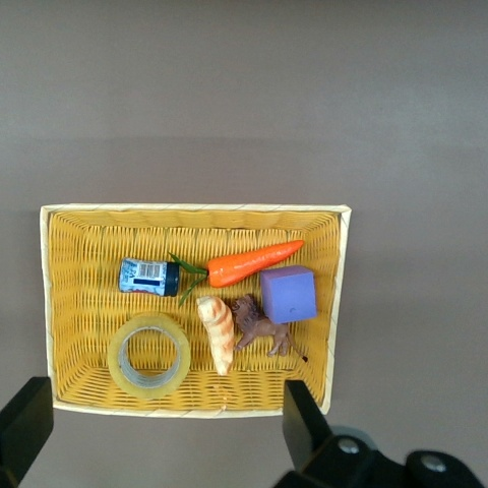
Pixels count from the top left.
claw tip to the basket located at (195, 210) distance	0.341 metres
